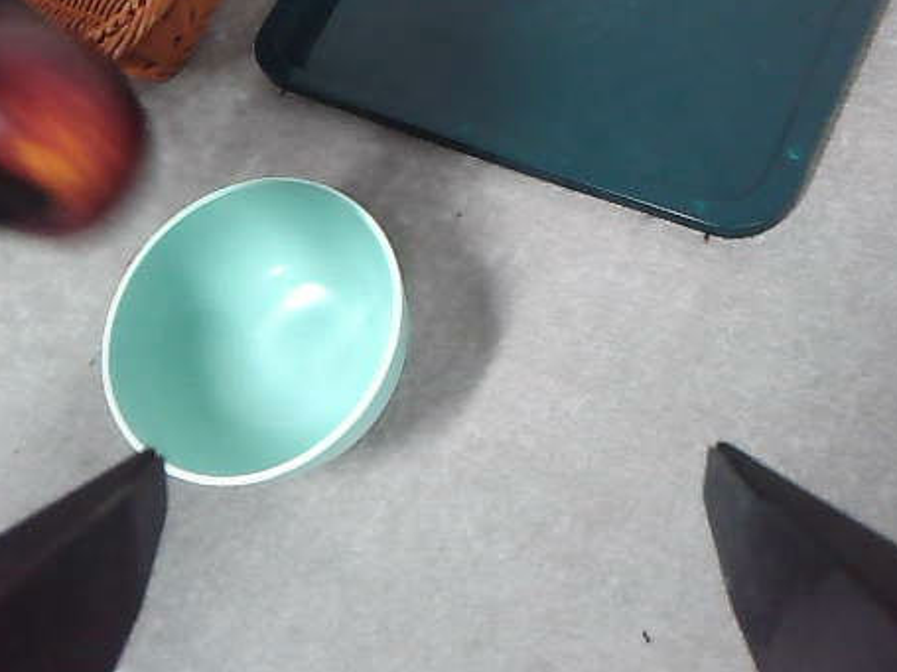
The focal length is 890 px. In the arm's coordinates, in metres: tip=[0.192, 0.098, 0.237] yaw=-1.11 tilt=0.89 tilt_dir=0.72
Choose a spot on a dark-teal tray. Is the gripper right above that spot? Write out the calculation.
Dark-teal tray: pixel (641, 38)
Going straight down, the gripper lands at: (625, 626)
Gap right in the picture ≈ 0.031 m
Gap up in the picture ≈ 0.239 m
Picture right, in the arm's axes = (cos(yaw), sin(yaw)) = (cos(-1.11), sin(-1.11)) = (0.445, -0.896)
Picture up, in the arm's axes = (-sin(yaw), cos(yaw)) = (0.896, 0.445)
Move = gap right × picture right + gap up × picture up = 0.031 × (0.445, -0.896) + 0.239 × (0.896, 0.445) = (0.228, 0.079) m
Target = tip + move = (0.192, 0.098) + (0.228, 0.079) = (0.420, 0.177) m
Length of the move = √(0.228² + 0.079²) = 0.241 m
Lined up (within 0.02 m)? 0.241 ≥ 0.02, so no
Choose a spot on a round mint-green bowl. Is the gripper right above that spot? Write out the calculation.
Round mint-green bowl: pixel (255, 328)
Going straight down, the gripper lands at: (625, 626)
Gap right in the picture ≈ -0.146 m
Gap up in the picture ≈ 0.123 m
Picture right, in the arm's axes = (cos(yaw), sin(yaw)) = (cos(-1.11), sin(-1.11)) = (0.445, -0.896)
Picture up, in the arm's axes = (-sin(yaw), cos(yaw)) = (0.896, 0.445)
Move = gap right × picture right + gap up × picture up = -0.146 × (0.445, -0.896) + 0.123 × (0.896, 0.445) = (0.045, 0.186) m
Target = tip + move = (0.192, 0.098) + (0.045, 0.186) = (0.237, 0.284) m
Length of the move = √(0.045² + 0.186²) = 0.191 m
Lined up (within 0.02 m)? 0.191 ≥ 0.02, so no
